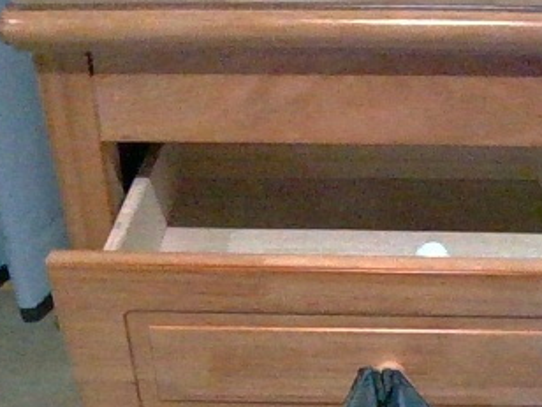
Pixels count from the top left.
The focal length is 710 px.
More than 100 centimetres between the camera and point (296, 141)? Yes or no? no
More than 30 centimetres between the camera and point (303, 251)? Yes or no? yes
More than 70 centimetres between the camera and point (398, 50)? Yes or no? no
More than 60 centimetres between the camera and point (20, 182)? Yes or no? yes
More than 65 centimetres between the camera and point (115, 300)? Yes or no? no
